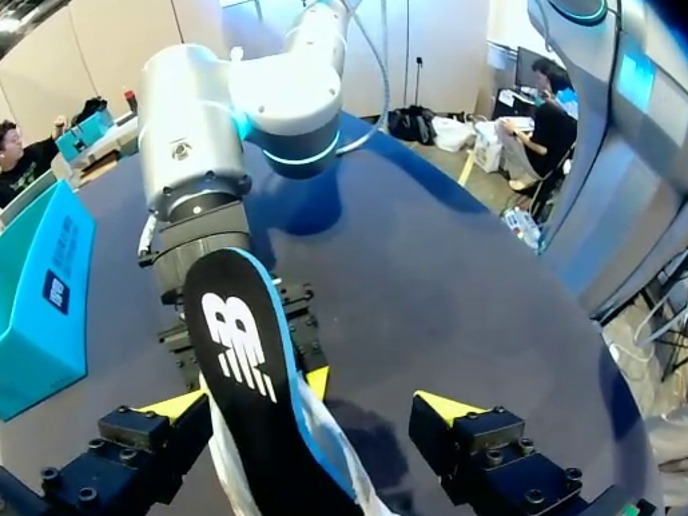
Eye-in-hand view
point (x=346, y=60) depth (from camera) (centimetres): 177.0
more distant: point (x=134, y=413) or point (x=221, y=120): point (x=221, y=120)
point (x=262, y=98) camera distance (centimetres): 22.0
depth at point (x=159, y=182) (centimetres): 17.6
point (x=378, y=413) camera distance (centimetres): 23.2
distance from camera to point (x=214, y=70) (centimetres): 21.0
